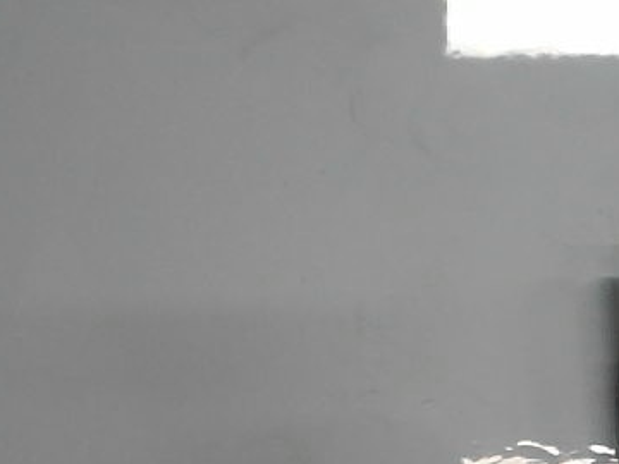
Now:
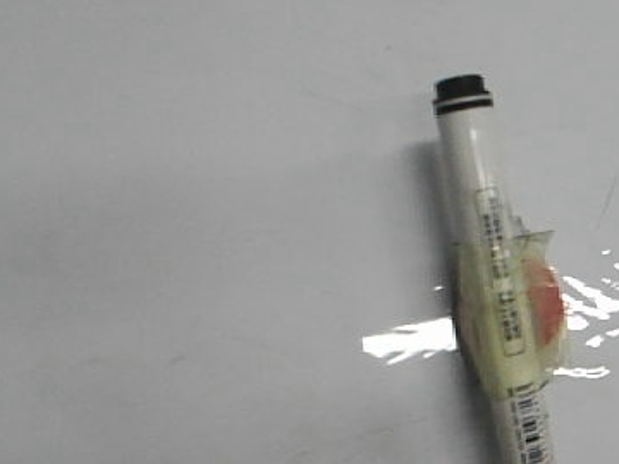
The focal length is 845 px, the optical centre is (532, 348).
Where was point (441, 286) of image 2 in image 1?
[612, 380]
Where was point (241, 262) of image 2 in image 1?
[484, 342]
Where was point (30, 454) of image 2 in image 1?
[326, 448]
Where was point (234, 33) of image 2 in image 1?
[508, 194]
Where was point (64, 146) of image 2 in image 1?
[391, 251]
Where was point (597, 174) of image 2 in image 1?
out of view
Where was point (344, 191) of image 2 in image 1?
[560, 305]
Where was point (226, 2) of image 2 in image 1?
[507, 174]
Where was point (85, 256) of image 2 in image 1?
[388, 323]
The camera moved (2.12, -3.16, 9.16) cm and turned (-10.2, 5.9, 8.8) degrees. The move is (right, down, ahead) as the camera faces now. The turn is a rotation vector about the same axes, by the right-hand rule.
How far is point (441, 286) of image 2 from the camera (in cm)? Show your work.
In image 1: (612, 380)
Lens distortion: small
With the camera's turn undone = (612, 380) rotated by (10.2, -5.9, -8.8) degrees = (518, 223)
Disparity in x = 518 - 441 = 77 px
Pixels from centre = 518 - 532 = -14 px
Depth = (focal length * move right - pixels from centre * move ahead) / disparity = (845 * 2.12 - (-14) * 9.16) / 77 = (1791.4 - (-128.24)) / 77 = 1919.64 / 77 = 24.9 cm
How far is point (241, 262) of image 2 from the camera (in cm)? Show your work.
In image 1: (484, 342)
Lens distortion: small
With the camera's turn undone = (484, 342) rotated by (10.2, -5.9, -8.8) degrees = (382, 204)
Disparity in x = 382 - 241 = 141 px
Pixels from centre = 382 - 532 = -150 px
Depth = (focal length * move right - pixels from centre * move ahead) / disparity = (845 * 2.12 - (-150) * 9.16) / 141 = (1791.4 - (-1374)) / 141 = 3165.4 / 141 = 22.4 cm
